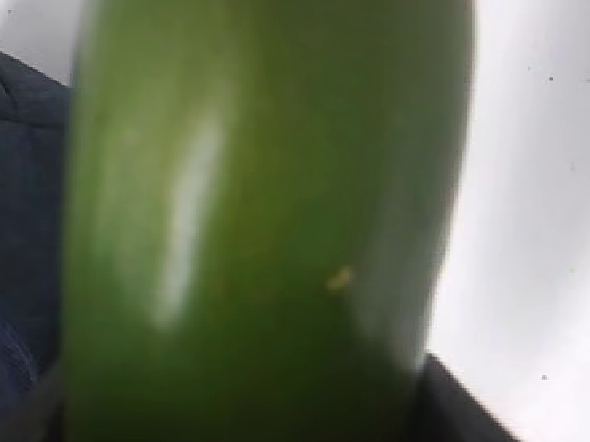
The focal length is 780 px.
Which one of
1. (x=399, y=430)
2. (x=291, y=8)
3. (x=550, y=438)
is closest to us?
(x=291, y=8)

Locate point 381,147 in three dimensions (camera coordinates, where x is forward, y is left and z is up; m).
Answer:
(0.075, -0.008, 0.007)

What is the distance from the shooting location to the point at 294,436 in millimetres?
80

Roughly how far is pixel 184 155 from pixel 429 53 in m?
0.027

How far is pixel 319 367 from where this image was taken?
7.9 centimetres

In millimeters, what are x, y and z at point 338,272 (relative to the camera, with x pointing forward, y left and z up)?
(76, -4, -5)

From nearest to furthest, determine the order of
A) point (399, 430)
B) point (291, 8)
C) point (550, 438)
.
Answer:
1. point (291, 8)
2. point (399, 430)
3. point (550, 438)

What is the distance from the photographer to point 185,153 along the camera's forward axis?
0.231ft

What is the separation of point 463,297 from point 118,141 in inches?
11.36

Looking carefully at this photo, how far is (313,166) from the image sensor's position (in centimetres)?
7.2

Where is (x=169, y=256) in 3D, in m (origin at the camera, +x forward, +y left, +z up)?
(0.072, 0.012, -0.003)

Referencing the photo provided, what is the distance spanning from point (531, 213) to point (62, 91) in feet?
0.695

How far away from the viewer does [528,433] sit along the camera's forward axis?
332mm

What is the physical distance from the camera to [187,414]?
7.7cm

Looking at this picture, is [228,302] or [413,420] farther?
[413,420]

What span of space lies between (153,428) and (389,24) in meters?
0.046

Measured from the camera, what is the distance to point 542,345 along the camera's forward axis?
33.2 cm

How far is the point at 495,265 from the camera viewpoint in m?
0.341

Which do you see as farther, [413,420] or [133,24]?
[413,420]

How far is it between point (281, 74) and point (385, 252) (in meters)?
0.021

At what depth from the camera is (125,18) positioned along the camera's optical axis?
0.073 metres

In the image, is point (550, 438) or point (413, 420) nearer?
point (413, 420)
